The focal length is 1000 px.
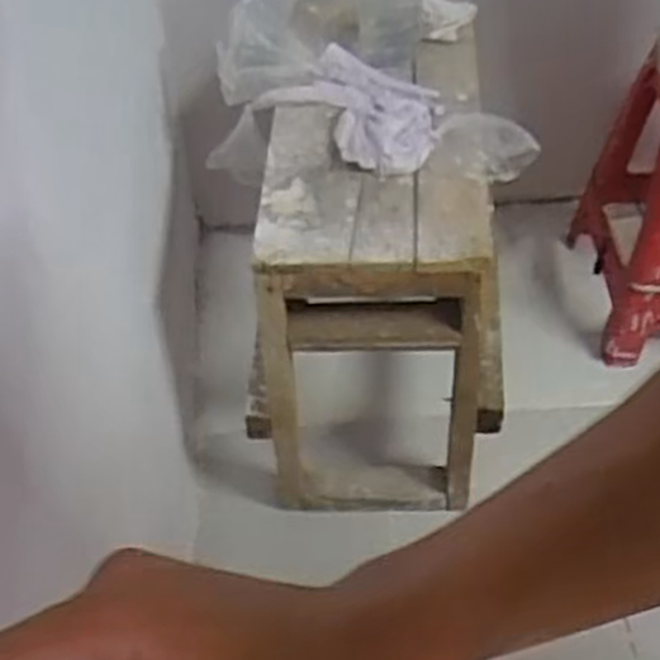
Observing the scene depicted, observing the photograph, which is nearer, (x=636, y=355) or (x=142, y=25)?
(x=142, y=25)

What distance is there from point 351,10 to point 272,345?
1.698 feet

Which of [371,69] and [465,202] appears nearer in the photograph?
[465,202]

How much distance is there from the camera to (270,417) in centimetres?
130.5

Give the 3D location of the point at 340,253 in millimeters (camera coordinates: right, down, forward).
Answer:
(12, -84, 1104)

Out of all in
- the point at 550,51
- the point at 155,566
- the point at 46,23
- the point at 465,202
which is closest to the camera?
the point at 155,566

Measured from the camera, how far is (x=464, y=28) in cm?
141.7

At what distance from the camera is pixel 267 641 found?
287 millimetres

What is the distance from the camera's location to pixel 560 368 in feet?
5.353

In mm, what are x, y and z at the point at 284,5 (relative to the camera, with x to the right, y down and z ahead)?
(-63, -455, 1411)

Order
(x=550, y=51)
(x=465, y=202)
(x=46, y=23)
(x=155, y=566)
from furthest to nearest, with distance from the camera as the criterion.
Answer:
1. (x=550, y=51)
2. (x=46, y=23)
3. (x=465, y=202)
4. (x=155, y=566)

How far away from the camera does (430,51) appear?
4.605 ft

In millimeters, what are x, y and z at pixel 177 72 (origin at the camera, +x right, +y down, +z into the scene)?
(-223, -379, 1485)

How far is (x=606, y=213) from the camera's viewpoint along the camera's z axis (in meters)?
1.782

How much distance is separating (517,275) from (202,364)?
1.933 ft

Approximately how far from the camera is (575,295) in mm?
1712

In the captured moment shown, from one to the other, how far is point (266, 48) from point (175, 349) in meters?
0.655

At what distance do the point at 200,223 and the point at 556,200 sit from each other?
64.3 cm

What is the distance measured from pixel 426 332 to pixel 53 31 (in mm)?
628

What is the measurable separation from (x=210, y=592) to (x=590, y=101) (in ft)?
5.018

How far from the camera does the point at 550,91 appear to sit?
161.8cm

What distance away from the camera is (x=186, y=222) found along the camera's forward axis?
161.1 centimetres

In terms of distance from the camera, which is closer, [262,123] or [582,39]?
[262,123]
